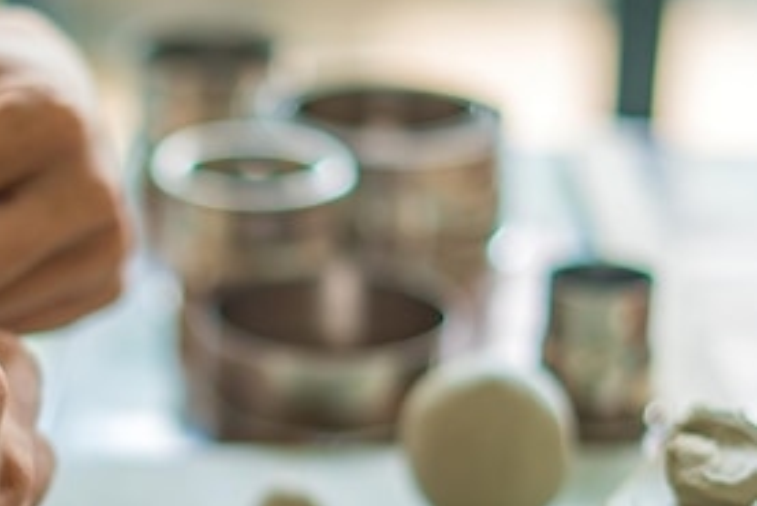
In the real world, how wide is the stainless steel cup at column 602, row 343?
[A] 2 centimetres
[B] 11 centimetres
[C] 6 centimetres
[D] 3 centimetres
D
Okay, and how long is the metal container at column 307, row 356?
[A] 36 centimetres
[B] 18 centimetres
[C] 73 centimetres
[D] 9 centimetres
D
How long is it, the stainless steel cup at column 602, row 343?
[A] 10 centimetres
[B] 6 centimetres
B
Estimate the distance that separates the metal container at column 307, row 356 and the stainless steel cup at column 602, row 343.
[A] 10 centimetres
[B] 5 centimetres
A
